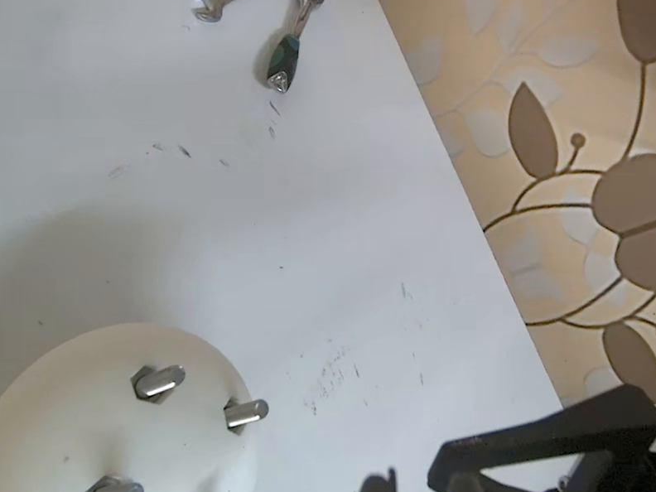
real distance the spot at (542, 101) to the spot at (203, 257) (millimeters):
428
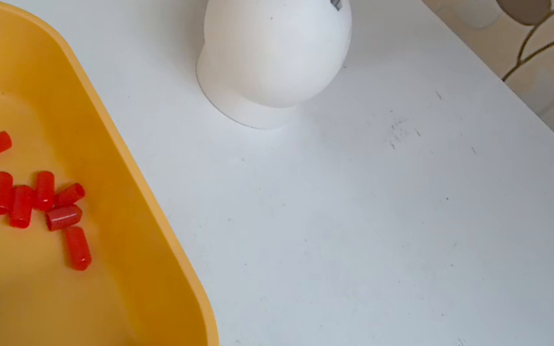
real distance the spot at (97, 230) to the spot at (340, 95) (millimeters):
292
